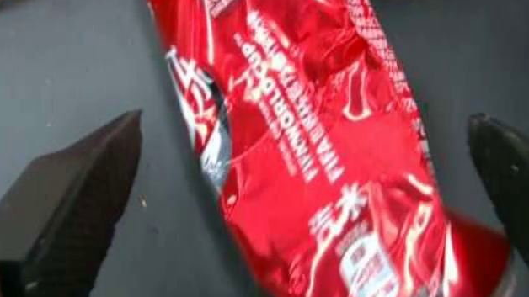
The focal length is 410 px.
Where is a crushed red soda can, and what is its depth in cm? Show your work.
Location: (300, 111)
Edges: (203, 168), (396, 60)
Apparent size = √((396 − 203)² + (168 − 60)²) = 221 px
Real size ≈ 6.1 cm
Distance from the camera = focal length × real size ÷ apparent size = 410 × 6.1 ÷ 221 = 11.3 cm
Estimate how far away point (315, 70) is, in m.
0.11
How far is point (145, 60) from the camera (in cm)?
16.9
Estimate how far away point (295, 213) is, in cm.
10.5
